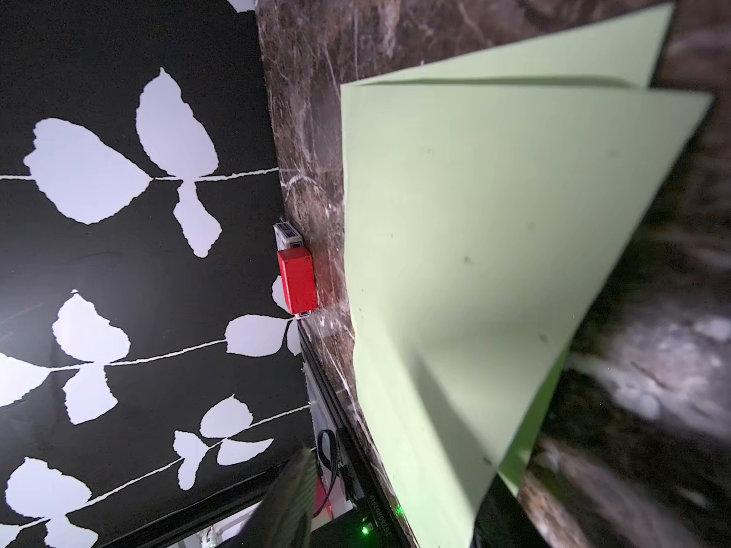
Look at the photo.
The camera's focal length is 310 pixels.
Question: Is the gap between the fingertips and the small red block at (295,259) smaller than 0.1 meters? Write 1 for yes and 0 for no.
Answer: 0

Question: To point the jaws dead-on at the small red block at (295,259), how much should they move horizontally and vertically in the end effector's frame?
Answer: left: 0.090 meters / down: 0.028 meters

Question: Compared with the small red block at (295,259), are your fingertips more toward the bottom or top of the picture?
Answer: bottom

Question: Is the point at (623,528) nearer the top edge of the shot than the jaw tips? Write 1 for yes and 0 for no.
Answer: 0

